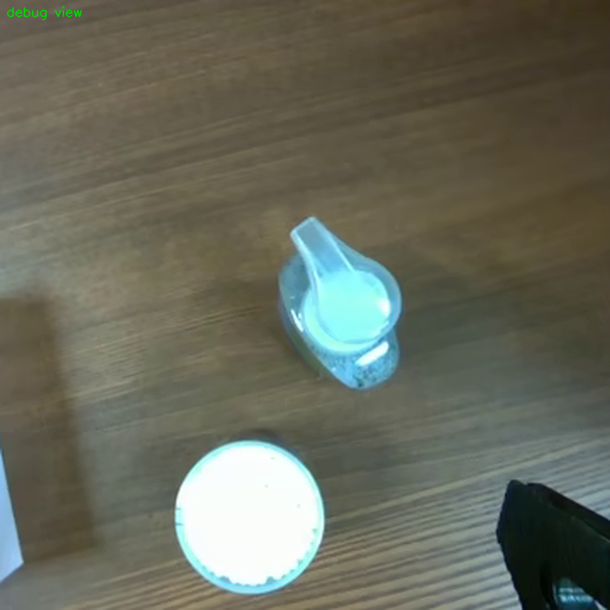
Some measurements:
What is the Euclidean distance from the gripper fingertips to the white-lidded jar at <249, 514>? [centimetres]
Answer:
22.3 centimeters
